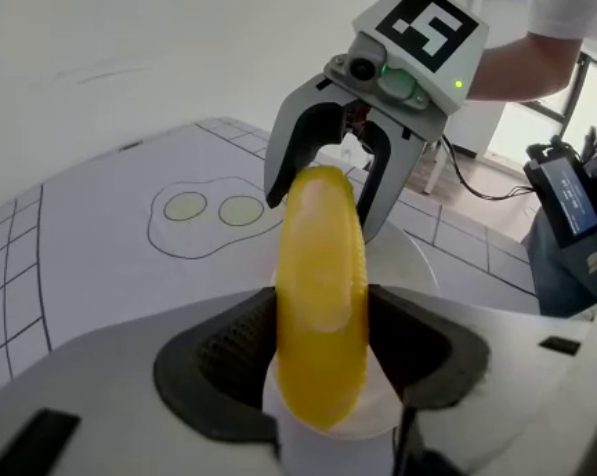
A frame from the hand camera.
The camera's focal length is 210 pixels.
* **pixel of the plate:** x=411, y=271
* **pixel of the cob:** x=318, y=309
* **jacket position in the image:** jacket not visible
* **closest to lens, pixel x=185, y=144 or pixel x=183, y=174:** pixel x=183, y=174
